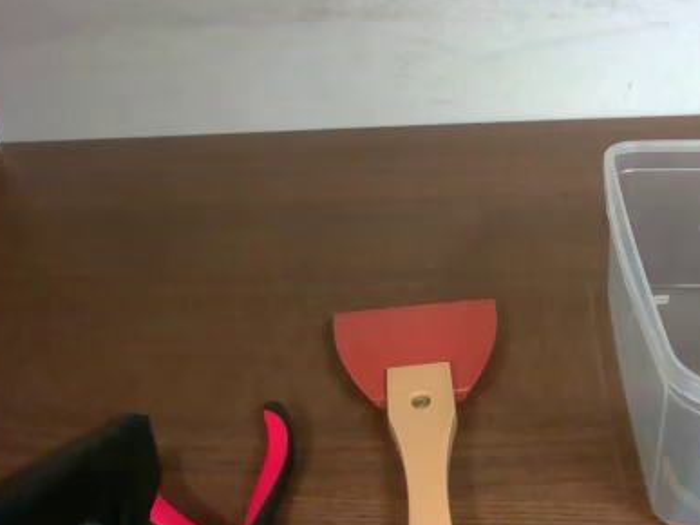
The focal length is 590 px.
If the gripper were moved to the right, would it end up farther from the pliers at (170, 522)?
yes
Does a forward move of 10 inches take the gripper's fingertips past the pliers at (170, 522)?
yes
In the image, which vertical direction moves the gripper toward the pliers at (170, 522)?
down
